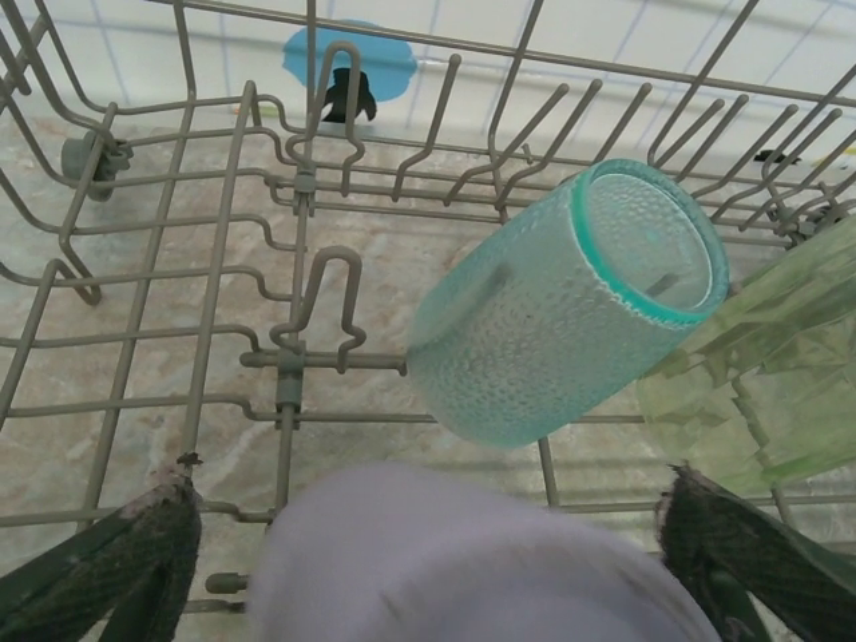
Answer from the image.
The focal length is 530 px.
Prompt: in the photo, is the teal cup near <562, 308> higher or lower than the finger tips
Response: Higher

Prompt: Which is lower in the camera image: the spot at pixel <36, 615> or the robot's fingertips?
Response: The spot at pixel <36, 615>

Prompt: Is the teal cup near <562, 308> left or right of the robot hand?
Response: Right

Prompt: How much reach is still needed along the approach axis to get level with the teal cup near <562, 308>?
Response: Approximately 2.4in

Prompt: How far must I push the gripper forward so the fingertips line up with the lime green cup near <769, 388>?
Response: Approximately 3.3in

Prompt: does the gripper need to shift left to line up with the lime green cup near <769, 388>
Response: No

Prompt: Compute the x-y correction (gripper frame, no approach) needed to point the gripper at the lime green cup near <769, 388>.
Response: Right 4.7in / down 1.3in

